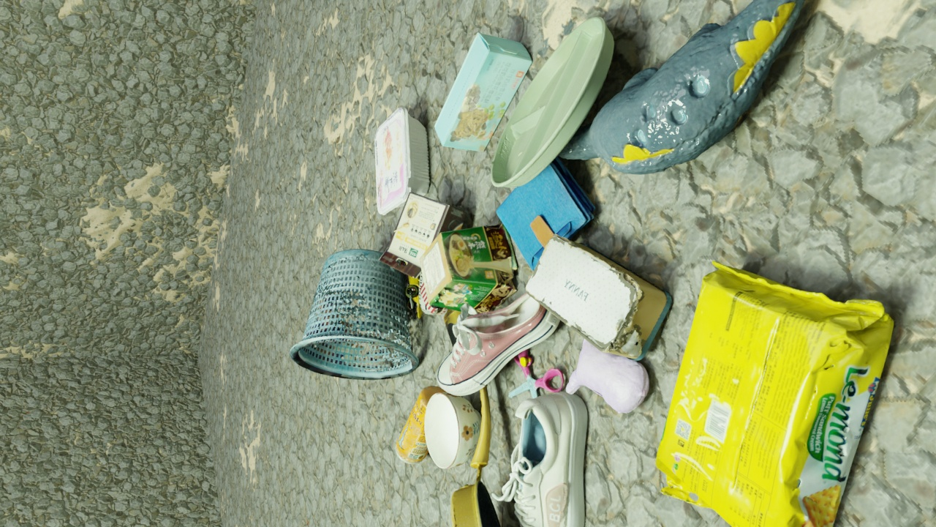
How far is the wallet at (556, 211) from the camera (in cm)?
85.9
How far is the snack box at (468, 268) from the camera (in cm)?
98.4
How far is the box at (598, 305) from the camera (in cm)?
76.7
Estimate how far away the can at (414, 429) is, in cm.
113.2
